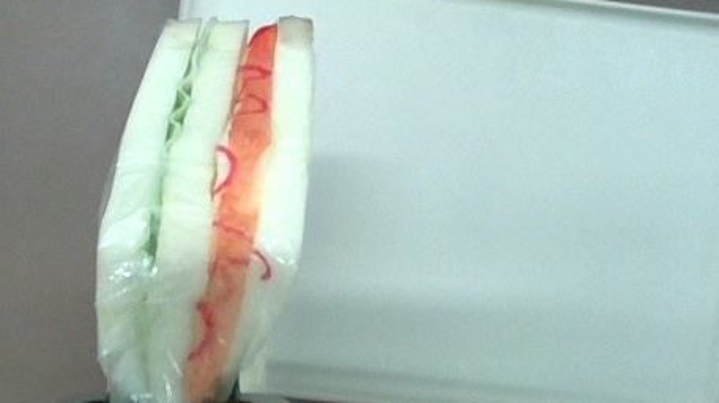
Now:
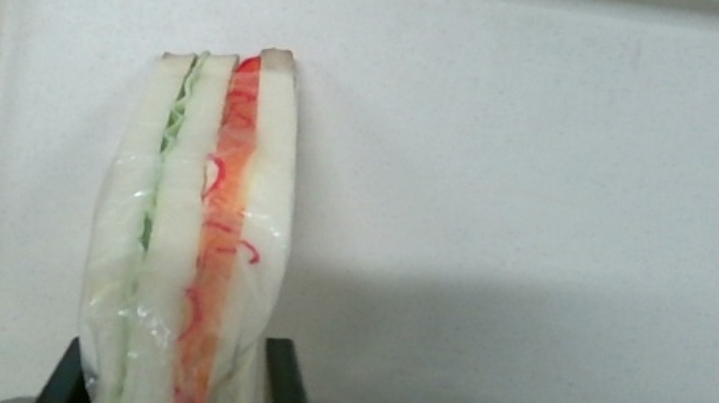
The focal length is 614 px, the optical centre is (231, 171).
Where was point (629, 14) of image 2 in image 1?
[547, 10]
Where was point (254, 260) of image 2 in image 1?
moved
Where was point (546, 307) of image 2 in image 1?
[508, 173]
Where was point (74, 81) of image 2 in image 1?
hidden
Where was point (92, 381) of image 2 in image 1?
on the gripper
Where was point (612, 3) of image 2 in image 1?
[538, 4]
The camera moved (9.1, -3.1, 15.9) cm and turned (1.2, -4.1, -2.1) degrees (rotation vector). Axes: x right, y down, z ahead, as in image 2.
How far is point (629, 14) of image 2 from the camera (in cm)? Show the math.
Same point in image 1: (547, 10)
Lens distortion: small
Without the rotation = (547, 10) rotated by (-1.2, 4.1, 2.1) degrees = (609, 30)
Shift in x = 609 - 629 = -20 px
Pixels from centre = 609 - 231 = 378 px
Depth = (focal length * move right - pixels from centre * move ahead) / shift = (614 * 9.1 - 378 * 15.9) / (-20) = (5587.4 - 6010.2) / (-20) = -422.8 / (-20) = 21.1 cm
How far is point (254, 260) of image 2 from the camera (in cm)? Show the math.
Same point in image 1: it moved, so can't triangulate
Depth ~ 13.7 cm
